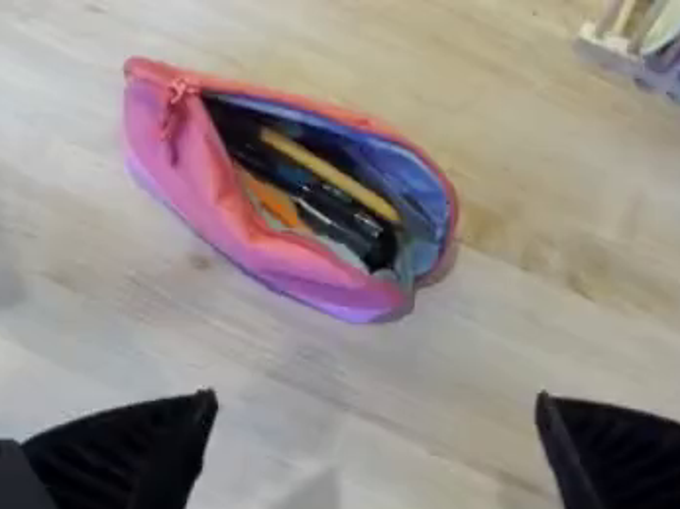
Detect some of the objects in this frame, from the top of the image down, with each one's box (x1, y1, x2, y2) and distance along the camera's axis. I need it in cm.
1. pink pencil case: [124, 57, 458, 322]; 46.0 cm
2. yellow pencil: [259, 128, 401, 224]; 45.2 cm

